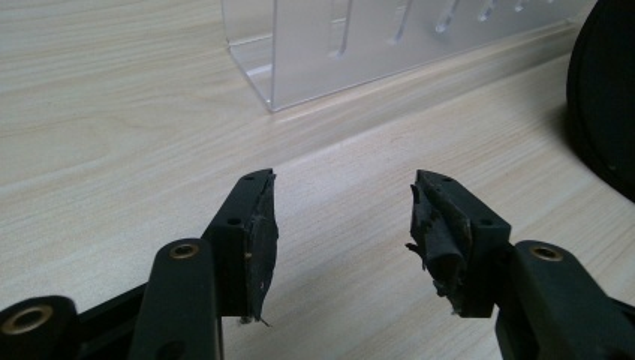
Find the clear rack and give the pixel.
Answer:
[360,36]

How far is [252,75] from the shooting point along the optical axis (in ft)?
0.630

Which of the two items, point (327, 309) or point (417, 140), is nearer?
point (327, 309)

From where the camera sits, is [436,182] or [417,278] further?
[417,278]

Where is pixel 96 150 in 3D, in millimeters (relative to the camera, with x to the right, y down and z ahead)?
(-104, -14, 152)

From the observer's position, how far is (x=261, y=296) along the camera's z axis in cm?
8.3

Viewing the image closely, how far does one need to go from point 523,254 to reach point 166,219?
0.128m

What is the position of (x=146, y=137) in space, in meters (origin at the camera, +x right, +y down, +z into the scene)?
(-0.084, -0.021, 0.159)

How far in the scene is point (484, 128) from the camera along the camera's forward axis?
7.70 inches

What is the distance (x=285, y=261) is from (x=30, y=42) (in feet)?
0.641

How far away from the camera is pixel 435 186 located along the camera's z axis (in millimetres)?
90

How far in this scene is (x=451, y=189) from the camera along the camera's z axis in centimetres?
8.7

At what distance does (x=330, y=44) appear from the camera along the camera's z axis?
0.158 m

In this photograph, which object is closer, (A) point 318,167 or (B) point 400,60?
(A) point 318,167

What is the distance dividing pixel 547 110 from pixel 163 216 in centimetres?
23.8

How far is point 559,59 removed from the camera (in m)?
0.252

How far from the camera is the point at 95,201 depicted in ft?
0.452

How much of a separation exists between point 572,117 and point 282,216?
18.5 cm
